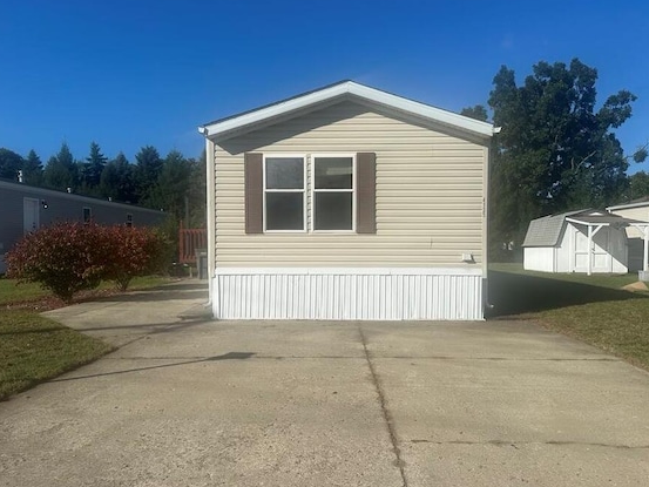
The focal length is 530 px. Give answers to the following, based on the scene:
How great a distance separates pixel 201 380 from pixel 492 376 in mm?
3075

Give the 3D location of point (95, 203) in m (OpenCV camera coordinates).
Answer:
(-11.75, -2.04, 27.28)

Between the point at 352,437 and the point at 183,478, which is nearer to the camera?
the point at 183,478

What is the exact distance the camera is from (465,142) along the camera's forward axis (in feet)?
30.3

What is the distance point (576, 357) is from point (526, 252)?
2140 cm

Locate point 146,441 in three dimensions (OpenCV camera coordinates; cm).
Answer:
(-129, 144, 381)

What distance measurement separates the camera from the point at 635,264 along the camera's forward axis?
76.1 ft

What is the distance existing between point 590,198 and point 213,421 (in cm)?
3928

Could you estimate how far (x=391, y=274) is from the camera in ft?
30.2

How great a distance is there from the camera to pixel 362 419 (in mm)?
4249

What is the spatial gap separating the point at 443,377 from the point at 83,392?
11.8 feet

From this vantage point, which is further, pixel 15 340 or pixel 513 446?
pixel 15 340

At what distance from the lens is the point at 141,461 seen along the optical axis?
3474mm

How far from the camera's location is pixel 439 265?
30.1ft

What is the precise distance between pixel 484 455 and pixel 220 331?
532cm

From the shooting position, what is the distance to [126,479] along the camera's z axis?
10.6 ft

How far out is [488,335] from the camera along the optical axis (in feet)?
26.1

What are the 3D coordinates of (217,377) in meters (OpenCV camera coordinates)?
(-1.12, 1.40, 5.49)

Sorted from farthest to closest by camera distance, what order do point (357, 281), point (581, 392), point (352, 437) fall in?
point (357, 281), point (581, 392), point (352, 437)

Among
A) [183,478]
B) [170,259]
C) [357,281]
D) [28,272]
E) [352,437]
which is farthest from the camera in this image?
[170,259]

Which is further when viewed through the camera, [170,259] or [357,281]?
[170,259]

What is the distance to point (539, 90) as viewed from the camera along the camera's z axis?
131 feet

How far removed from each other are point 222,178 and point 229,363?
4.15 metres
